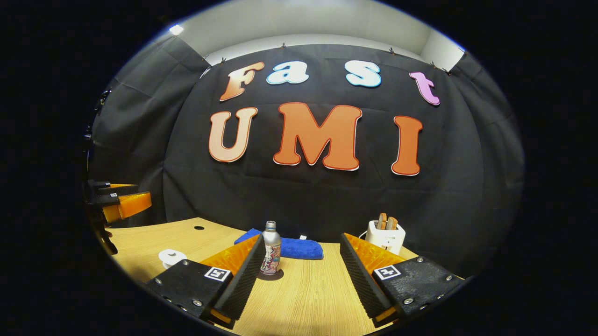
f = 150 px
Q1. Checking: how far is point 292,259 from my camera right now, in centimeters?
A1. 44.0

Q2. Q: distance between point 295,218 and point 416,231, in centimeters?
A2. 57.1

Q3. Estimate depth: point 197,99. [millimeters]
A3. 767

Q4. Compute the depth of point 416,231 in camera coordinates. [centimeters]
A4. 47.6

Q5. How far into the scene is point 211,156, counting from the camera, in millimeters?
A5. 685

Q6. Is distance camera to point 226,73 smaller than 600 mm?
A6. Nope

